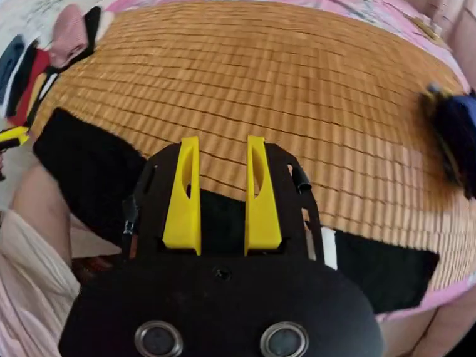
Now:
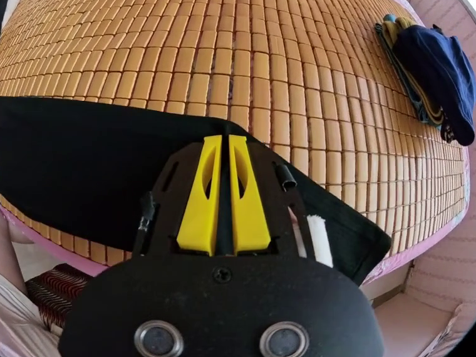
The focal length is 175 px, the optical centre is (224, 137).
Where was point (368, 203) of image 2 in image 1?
[399, 245]
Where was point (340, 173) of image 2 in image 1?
[379, 217]
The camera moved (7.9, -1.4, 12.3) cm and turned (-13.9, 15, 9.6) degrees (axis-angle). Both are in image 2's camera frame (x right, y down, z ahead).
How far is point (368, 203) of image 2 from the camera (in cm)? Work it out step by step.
Same point in image 1: (399, 245)
Lens distortion: too large to triangulate
Depth ≈ 22.7 cm
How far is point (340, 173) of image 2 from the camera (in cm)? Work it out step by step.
Same point in image 1: (379, 217)
Lens distortion: too large to triangulate
Depth ≈ 23.9 cm
